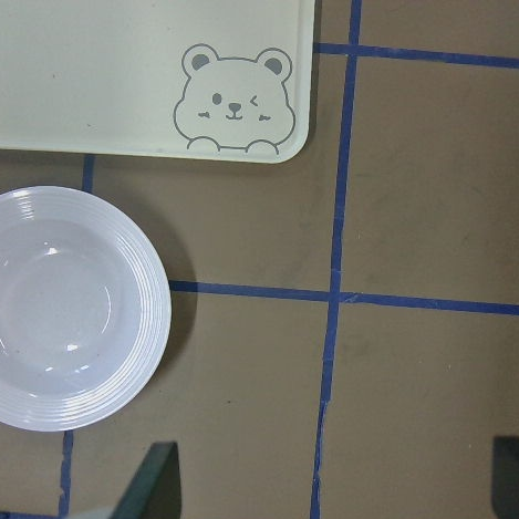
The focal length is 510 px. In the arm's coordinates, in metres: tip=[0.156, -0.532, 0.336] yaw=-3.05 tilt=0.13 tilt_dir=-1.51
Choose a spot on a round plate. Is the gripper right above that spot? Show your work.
Round plate: at (54, 303)
Spot straight below the gripper: (307, 338)
Gap right in the image ≈ -0.243 m
Gap up in the image ≈ 0.038 m
Image right, in the arm's axes = (cos(yaw), sin(yaw)) = (cos(-3.05), sin(-3.05)) = (-0.996, -0.091)
Image up, in the arm's axes = (-sin(yaw), cos(yaw)) = (0.091, -0.996)
Move = gap right × image right + gap up × image up = -0.243 × (-0.996, -0.091) + 0.038 × (0.091, -0.996) = (0.245, -0.016) m
Target = tip + move = (0.156, -0.532) + (0.245, -0.016) = (0.401, -0.548) m
Distance to move = √(0.245² + (-0.016)²) = 0.246 m
Lined up (within 0.02 m)? 0.246 ≥ 0.02, so no
